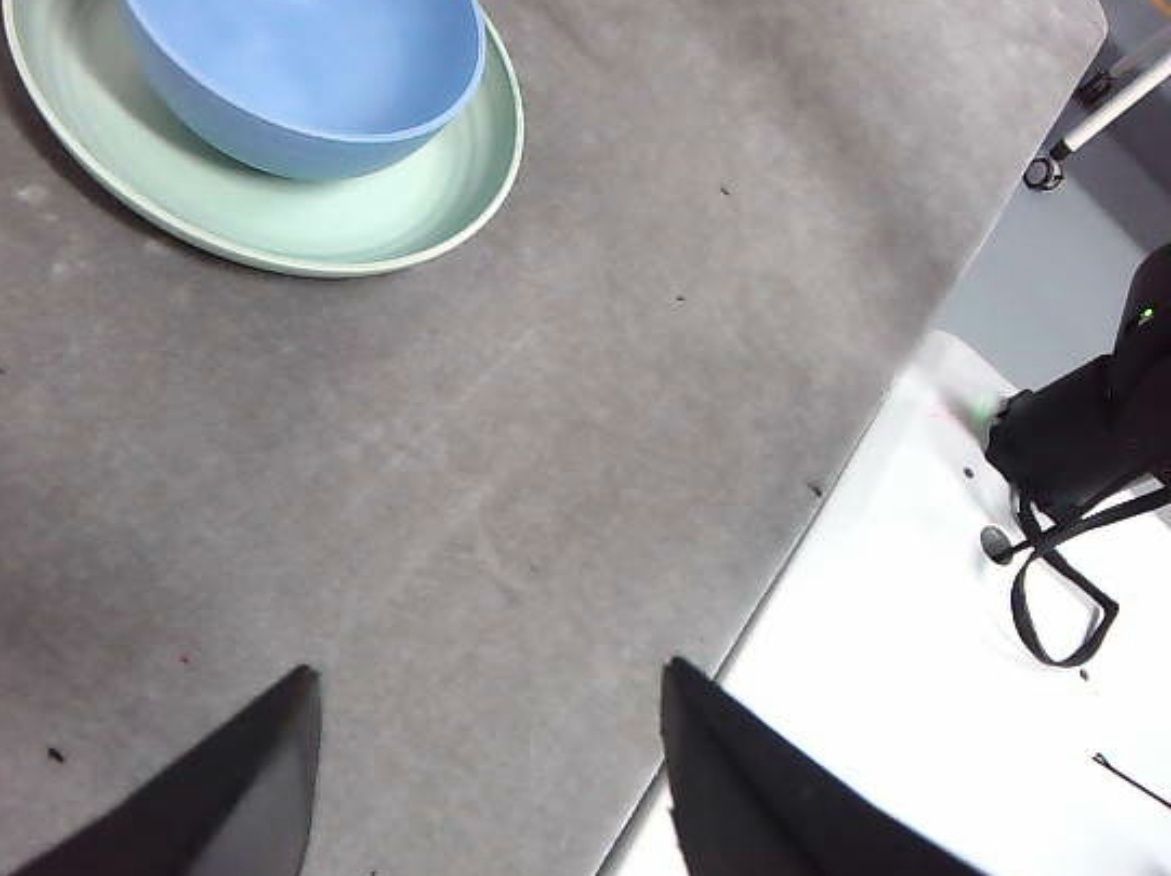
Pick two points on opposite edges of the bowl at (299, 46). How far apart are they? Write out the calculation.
Real size: about 12.8 cm
Edges: (139, 57), (483, 57)
Apparent size = 483 - 139 = 344 px
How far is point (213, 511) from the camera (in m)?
0.324
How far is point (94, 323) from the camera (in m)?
0.332
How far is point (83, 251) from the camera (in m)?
0.341
